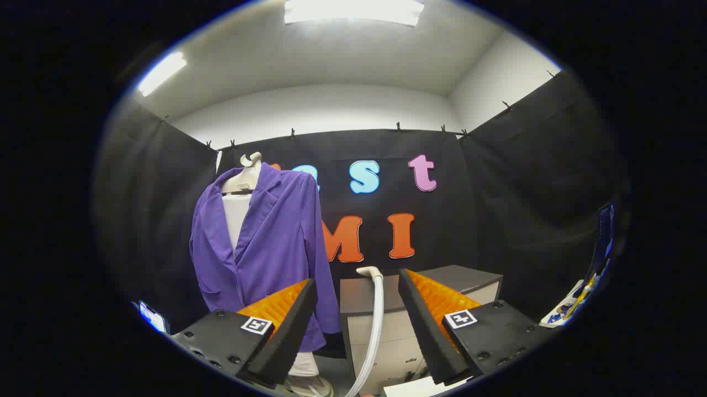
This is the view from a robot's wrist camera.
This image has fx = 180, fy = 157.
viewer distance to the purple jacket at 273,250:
39.1 centimetres
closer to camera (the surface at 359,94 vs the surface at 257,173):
the surface at 257,173
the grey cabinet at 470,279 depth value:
48.6 centimetres
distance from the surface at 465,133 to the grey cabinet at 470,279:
135.6 centimetres
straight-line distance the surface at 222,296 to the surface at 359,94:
244.3 centimetres
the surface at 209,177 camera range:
99.8 centimetres
